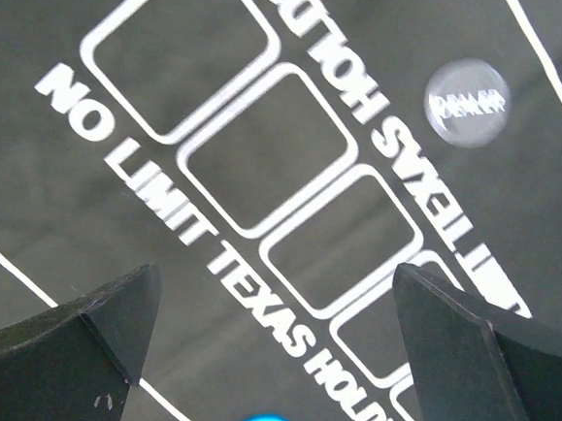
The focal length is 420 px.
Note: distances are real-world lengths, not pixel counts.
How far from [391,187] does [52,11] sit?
223 millimetres

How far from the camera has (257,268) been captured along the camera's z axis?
0.281 m

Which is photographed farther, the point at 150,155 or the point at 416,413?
the point at 416,413

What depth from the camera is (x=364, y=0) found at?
244mm

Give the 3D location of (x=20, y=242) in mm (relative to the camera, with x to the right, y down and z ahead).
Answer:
(-163, 20, 262)

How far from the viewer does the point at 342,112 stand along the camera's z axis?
25.9 centimetres

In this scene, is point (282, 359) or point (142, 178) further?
point (282, 359)

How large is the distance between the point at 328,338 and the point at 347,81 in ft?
0.577

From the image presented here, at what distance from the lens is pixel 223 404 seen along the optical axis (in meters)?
0.308

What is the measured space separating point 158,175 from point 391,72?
0.155 m

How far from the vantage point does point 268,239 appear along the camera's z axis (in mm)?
276

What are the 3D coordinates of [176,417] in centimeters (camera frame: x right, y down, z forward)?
(-7.7, 15.3, 30.7)

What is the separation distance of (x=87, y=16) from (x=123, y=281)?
6.97 inches

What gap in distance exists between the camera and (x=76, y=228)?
263mm

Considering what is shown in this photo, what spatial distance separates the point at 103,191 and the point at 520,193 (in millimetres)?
275

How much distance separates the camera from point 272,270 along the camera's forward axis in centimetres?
28.3

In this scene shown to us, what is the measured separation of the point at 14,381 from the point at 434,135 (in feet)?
0.842

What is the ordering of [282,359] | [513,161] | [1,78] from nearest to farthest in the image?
[1,78], [513,161], [282,359]

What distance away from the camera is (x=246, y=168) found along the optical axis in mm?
263

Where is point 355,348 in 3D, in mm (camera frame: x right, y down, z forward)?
(55, 101, 306)

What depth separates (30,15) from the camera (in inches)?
9.04

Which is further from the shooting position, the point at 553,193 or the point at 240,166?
the point at 553,193

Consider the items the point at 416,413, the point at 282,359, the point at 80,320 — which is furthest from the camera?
the point at 416,413
